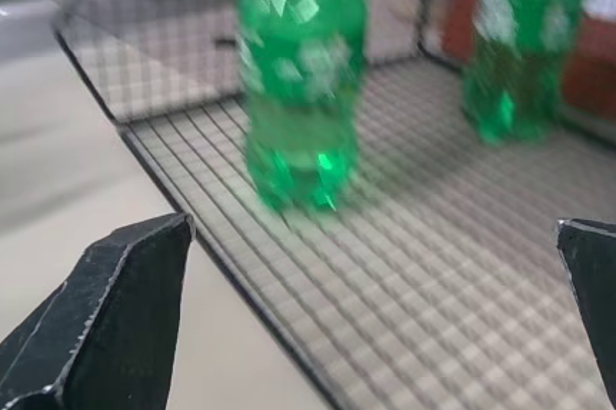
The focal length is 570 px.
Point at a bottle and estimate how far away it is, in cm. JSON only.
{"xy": [302, 7], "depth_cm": 24.4}
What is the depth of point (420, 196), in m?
0.316
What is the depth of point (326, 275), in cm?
26.3
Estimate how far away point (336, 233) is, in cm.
28.8
